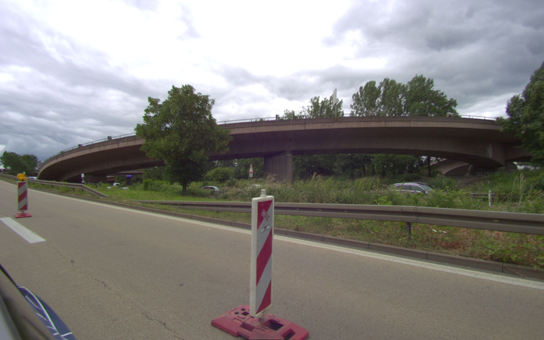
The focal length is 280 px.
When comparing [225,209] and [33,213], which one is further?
[33,213]

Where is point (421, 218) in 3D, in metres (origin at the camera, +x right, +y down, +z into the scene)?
(2.89, 0.90, 5.32)

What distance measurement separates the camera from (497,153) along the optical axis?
4547 cm

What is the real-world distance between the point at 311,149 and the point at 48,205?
87.6ft

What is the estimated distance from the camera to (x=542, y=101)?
31.7 meters

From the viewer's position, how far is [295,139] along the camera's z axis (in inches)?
1367

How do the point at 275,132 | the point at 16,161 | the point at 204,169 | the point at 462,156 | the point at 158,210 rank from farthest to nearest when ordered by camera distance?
the point at 16,161 > the point at 462,156 > the point at 275,132 > the point at 204,169 > the point at 158,210

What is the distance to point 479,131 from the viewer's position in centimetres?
3726

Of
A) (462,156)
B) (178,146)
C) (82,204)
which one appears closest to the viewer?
(82,204)

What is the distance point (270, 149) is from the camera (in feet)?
114

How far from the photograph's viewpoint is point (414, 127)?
32237mm

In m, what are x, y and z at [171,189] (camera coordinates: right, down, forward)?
(-7.65, 1.58, 22.41)

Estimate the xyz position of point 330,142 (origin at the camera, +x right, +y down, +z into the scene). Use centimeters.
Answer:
(772, -310, 3472)

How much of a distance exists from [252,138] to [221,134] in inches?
556

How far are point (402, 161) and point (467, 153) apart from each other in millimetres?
10483

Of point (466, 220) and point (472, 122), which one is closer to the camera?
point (466, 220)

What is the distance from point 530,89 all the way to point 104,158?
180 feet

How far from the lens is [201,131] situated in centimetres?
1862

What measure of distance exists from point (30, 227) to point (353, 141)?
32.4 metres

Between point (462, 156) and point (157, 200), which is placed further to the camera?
point (462, 156)

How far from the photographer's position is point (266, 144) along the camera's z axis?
35.0 m

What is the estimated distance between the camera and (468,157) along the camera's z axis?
140 feet

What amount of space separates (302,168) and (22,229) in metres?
50.1
